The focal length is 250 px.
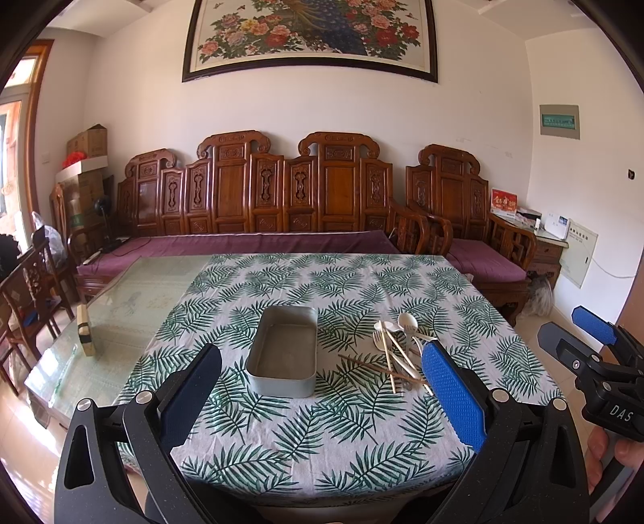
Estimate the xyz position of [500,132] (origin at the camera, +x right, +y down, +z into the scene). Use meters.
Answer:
(1.413, -1.117, 1.331)

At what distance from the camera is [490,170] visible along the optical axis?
1.463 metres

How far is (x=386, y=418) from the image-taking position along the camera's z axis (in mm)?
354

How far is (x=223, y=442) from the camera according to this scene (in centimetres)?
29.8

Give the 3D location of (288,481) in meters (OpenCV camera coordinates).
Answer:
(-0.046, 0.288, 0.254)

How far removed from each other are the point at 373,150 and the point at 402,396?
1454mm

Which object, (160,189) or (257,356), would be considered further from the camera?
(160,189)

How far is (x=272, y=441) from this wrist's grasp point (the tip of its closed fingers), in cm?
29.8

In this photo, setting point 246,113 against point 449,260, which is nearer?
point 449,260

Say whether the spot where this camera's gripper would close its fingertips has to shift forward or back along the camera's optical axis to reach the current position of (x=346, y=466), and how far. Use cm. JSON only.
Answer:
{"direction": "forward", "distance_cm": 14.7}

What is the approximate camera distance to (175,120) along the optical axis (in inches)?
50.77

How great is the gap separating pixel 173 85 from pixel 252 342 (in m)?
1.916

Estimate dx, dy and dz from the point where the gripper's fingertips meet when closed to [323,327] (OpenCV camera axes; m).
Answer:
(0.003, 0.090, 0.439)

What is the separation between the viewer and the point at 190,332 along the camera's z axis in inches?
20.62

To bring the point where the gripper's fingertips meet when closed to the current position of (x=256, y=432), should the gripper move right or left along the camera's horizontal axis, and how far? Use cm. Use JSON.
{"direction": "left", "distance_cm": 10.2}

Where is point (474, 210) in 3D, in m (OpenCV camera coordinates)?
(1.117, -0.469, 1.522)

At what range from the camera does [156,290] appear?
677mm

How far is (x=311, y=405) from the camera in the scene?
38.2 centimetres

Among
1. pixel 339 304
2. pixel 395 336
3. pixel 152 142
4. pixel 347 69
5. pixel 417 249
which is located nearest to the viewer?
pixel 395 336

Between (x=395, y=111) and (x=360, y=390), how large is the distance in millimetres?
1650

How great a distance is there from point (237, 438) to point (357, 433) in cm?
19.0

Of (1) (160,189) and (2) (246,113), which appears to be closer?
(2) (246,113)

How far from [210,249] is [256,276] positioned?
651 millimetres

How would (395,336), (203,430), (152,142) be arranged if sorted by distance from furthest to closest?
(152,142)
(395,336)
(203,430)

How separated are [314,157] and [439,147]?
0.867 meters

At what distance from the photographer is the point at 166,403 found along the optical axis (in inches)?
2.53

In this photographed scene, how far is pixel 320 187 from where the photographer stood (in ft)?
4.877
